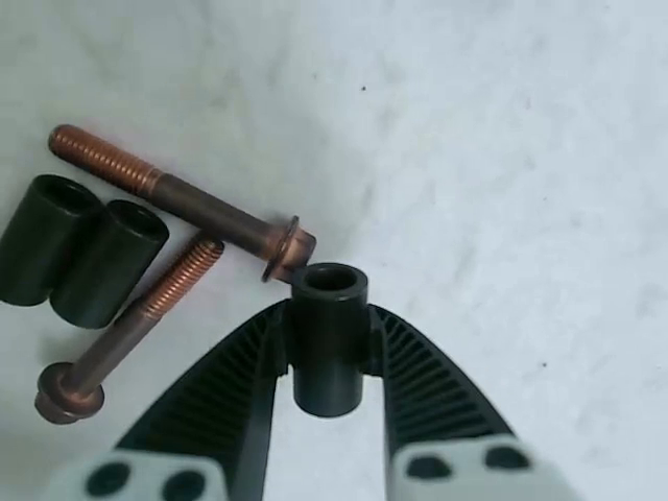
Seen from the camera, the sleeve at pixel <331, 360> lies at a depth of 118 mm.
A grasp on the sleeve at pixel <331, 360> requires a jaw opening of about 22 mm.
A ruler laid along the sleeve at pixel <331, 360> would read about 41 mm.
